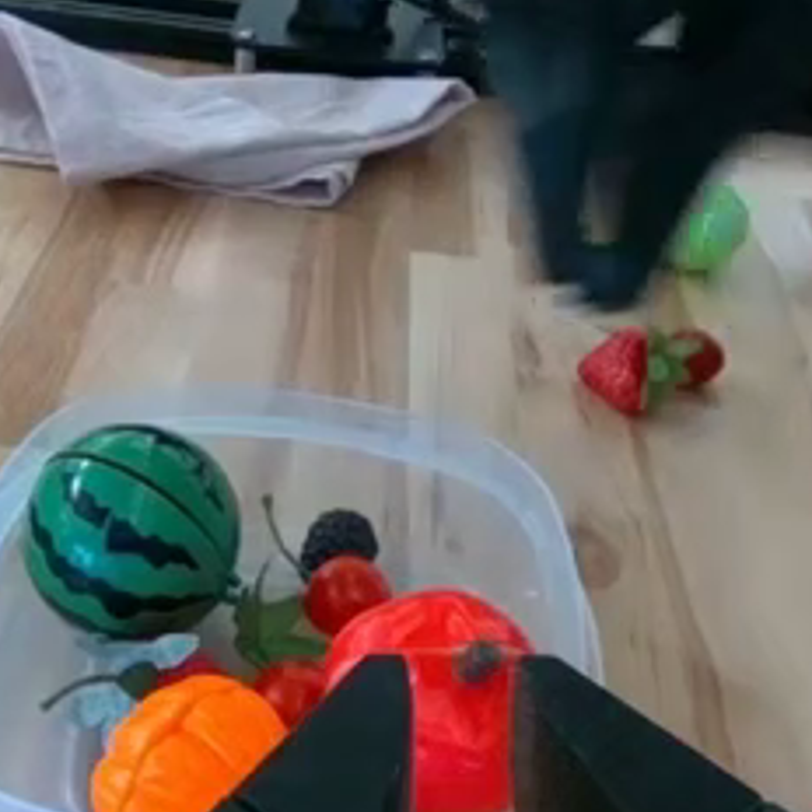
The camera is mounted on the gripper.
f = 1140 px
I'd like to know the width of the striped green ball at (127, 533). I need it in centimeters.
Close to 5.9 centimeters.
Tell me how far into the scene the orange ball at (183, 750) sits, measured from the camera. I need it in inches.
Somewhere near 10.5 inches.
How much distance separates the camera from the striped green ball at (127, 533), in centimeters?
That's 31.2 centimeters.
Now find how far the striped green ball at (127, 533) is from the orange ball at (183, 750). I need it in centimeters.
It comes to 7.2 centimeters.
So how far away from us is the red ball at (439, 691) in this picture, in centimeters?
The red ball at (439, 691) sits about 27.2 centimeters away.
